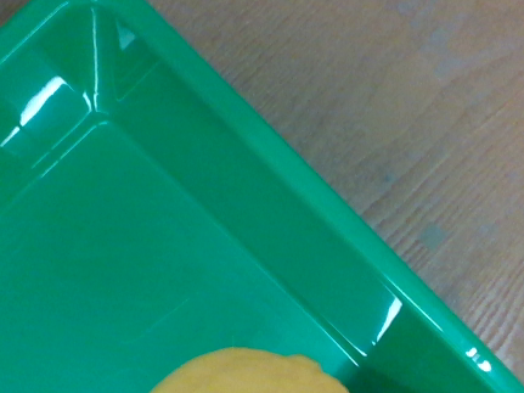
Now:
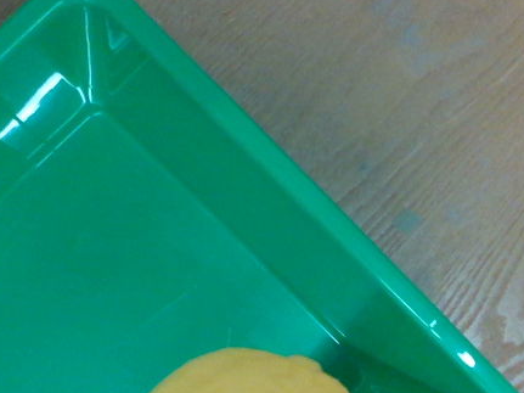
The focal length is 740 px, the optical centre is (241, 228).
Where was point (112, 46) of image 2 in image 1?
[122, 48]
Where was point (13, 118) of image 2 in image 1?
[16, 125]
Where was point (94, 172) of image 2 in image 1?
[99, 184]
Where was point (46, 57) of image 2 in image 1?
[49, 62]
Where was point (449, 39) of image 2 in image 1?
[477, 42]
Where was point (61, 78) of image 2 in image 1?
[62, 83]
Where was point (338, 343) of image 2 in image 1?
[357, 365]
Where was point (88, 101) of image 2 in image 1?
[93, 109]
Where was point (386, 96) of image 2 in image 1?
[410, 103]
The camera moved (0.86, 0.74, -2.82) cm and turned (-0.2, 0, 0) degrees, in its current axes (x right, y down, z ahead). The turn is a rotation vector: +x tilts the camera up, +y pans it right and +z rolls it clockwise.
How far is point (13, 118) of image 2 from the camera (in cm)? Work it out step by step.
Same point in image 1: (16, 125)
Lens distortion: small
Corrected for the turn = (16, 125) rotated by (0.2, 0, 0) degrees = (16, 122)
Parallax in y = 122 − 118 = 4 px, too small to triangulate
Depth by eye ≈ 35.4 cm
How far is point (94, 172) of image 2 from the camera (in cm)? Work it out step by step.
Same point in image 1: (99, 184)
Lens distortion: small
Corrected for the turn = (99, 184) rotated by (0.2, 0, 0) degrees = (99, 181)
Parallax in y = 181 − 172 = 9 px, too small to triangulate
Depth by eye ≈ 42.9 cm
